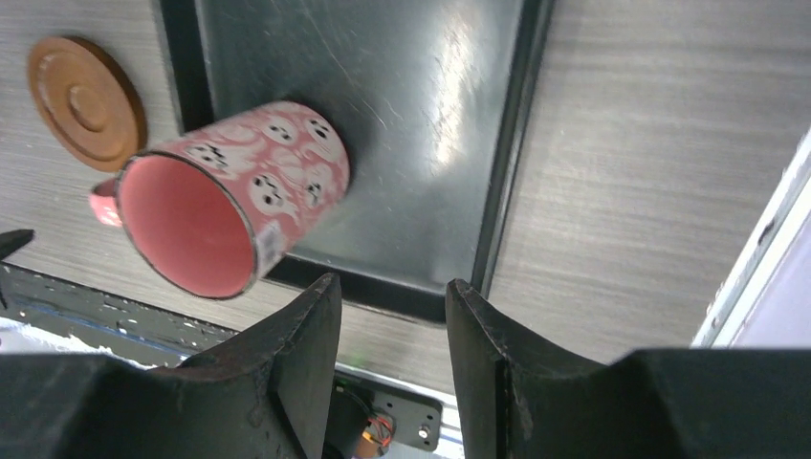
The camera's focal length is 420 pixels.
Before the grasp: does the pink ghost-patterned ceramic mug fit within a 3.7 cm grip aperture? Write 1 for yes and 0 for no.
0

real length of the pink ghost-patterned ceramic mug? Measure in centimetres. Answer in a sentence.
Judging from the image, the pink ghost-patterned ceramic mug is about 13.2 cm long.

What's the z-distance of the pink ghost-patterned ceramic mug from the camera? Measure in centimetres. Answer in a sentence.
Relative to the camera, the pink ghost-patterned ceramic mug sits at a depth of 23.7 cm.

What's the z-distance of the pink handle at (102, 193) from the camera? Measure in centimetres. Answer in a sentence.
The depth of the pink handle at (102, 193) is 23.3 cm.

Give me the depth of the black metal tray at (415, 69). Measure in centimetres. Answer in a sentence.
The picture puts the black metal tray at (415, 69) at a depth of 25.1 cm.

